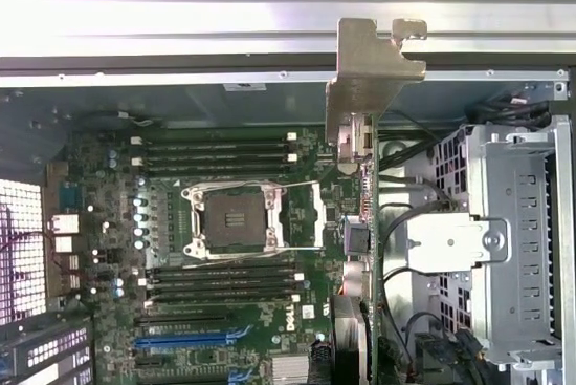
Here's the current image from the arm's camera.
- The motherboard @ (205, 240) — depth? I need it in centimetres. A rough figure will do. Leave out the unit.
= 40
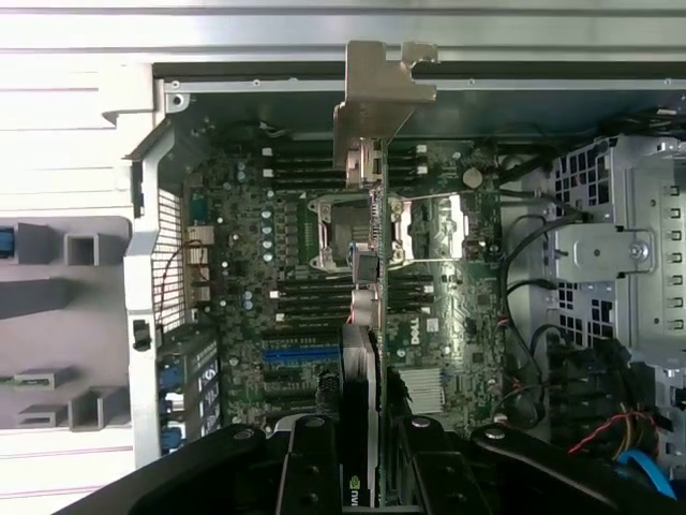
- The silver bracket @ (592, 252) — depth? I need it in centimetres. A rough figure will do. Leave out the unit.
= 35
